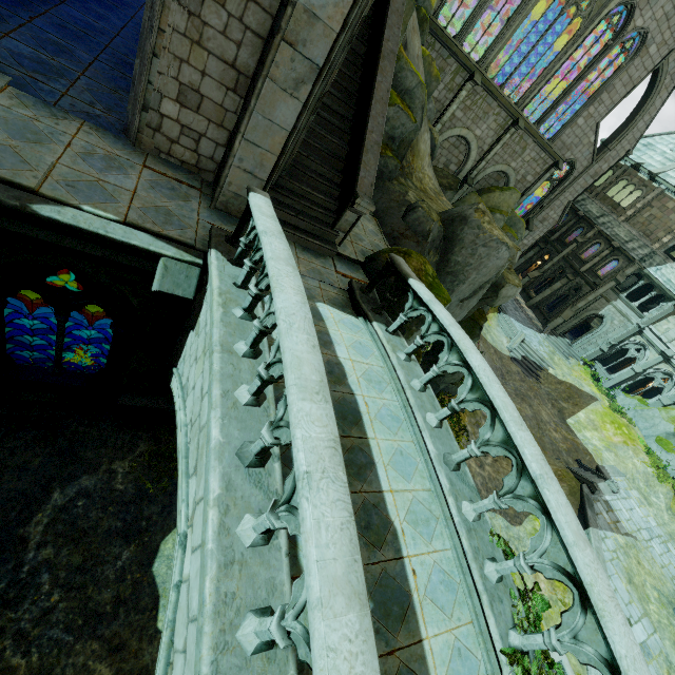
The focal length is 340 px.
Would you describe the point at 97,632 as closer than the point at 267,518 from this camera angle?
No

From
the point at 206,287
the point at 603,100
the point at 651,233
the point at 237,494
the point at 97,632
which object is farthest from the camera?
the point at 651,233

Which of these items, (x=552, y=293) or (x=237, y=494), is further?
(x=552, y=293)

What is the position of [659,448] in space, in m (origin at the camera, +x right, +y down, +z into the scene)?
(24.90, 8.60, 26.08)

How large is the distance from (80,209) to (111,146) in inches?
85.1

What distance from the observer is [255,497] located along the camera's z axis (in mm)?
3121

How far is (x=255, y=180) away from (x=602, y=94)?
28.8m

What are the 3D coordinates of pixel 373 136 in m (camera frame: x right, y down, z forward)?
(0.87, -4.81, 8.09)

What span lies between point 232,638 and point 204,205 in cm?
688

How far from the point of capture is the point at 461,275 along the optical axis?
456 inches

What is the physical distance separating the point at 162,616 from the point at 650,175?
45.1m

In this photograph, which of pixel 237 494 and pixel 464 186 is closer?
pixel 237 494

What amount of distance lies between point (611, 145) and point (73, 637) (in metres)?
38.6

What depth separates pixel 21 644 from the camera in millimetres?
6301

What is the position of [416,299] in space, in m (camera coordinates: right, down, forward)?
(1.47, -0.72, 6.31)

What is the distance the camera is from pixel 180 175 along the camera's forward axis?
22.7ft

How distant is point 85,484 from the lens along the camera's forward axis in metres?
7.79

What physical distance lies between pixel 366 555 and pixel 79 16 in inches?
544

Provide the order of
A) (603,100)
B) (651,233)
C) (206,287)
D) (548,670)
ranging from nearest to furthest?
(548,670), (206,287), (603,100), (651,233)

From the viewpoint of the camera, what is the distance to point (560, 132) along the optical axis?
24.4m

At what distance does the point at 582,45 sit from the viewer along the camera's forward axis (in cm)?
2569

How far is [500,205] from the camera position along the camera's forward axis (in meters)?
25.8

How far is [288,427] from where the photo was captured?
8.96ft
